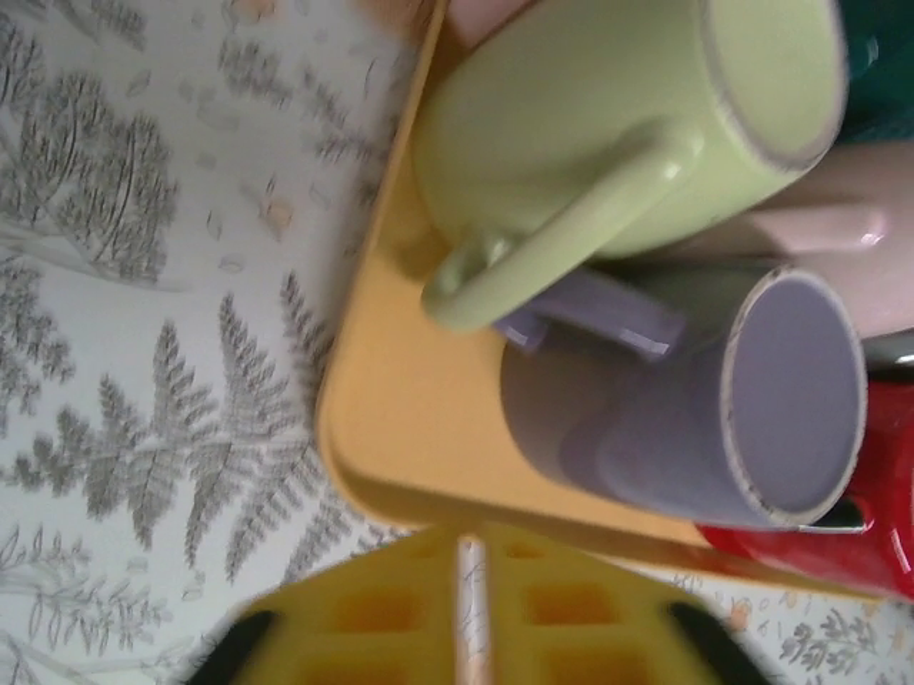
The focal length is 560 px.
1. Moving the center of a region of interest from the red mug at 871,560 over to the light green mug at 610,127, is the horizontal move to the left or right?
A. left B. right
A. left
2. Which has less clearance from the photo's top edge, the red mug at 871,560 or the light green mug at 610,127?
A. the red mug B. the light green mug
B. the light green mug
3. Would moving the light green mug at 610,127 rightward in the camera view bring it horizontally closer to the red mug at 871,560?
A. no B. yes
B. yes
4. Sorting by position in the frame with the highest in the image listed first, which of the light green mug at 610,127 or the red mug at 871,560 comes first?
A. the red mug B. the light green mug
B. the light green mug
